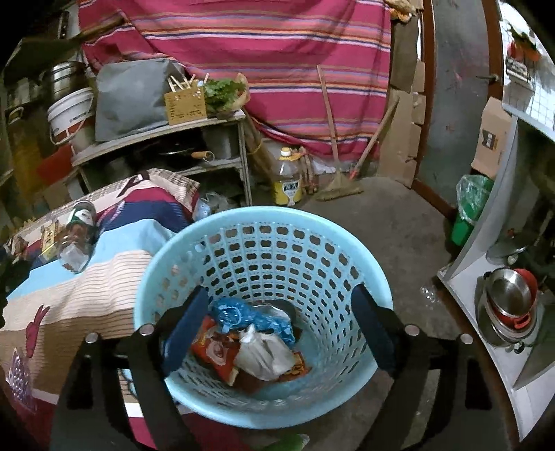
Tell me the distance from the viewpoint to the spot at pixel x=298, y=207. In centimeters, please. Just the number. 117.1
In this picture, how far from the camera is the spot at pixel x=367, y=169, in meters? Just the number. 1.423
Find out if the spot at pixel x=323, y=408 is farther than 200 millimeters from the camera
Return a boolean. false
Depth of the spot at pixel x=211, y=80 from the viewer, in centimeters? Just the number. 76.7
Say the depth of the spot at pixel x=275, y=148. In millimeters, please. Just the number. 1189
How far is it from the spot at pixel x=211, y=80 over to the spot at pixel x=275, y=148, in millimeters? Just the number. 551
